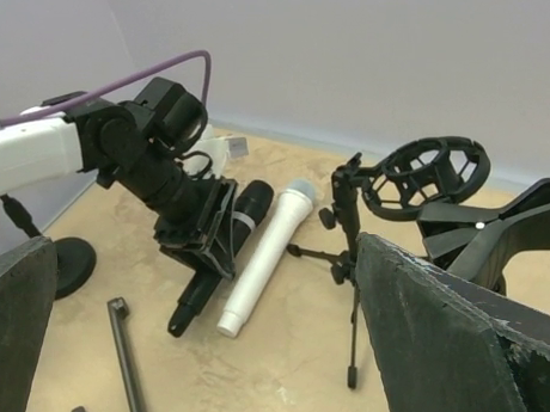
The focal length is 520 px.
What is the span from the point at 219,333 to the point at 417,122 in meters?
0.38

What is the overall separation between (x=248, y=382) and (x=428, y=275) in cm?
49.6

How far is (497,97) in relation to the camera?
0.64 m

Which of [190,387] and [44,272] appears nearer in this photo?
[44,272]

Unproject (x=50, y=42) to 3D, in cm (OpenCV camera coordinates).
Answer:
(-37.1, -27.1, 80.8)

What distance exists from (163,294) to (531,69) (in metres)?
0.51

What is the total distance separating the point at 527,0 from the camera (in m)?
0.54

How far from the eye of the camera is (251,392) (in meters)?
0.56

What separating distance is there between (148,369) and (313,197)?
12.29 inches

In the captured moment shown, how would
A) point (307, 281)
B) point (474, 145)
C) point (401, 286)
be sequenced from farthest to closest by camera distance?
point (307, 281), point (474, 145), point (401, 286)

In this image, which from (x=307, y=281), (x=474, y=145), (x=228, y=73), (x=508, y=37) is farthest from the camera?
(x=228, y=73)

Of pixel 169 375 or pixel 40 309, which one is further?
pixel 169 375

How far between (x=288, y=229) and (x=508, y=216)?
1.385 ft

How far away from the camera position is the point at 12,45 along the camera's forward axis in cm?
75.5

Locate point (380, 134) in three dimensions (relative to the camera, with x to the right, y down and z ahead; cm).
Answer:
(15.0, -10.4, 77.2)

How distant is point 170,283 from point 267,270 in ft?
0.46

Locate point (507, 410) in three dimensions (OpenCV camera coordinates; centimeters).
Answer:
(3.3, 2.9, 8.1)

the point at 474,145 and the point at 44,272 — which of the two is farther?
the point at 474,145

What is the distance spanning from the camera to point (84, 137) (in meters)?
0.45

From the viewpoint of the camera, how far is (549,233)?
26.7 centimetres

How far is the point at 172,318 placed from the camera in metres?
0.60

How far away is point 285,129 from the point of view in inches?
33.88

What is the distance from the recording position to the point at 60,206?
0.89m
